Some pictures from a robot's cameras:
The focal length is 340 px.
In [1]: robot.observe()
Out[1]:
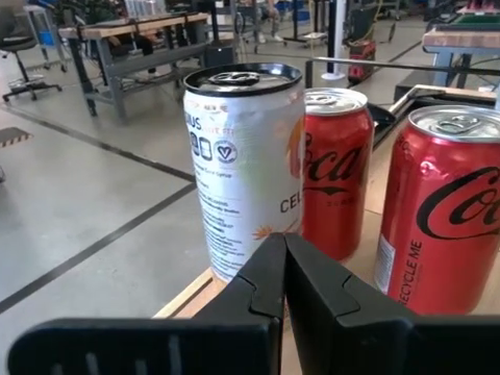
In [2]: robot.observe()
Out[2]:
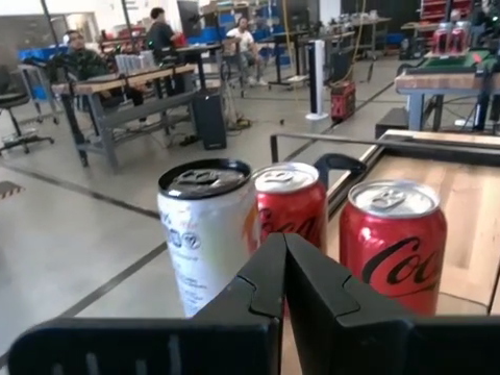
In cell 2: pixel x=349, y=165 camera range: 0.62 m
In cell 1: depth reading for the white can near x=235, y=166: 0.15 m
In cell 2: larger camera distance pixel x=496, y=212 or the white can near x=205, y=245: Pixel x=496, y=212
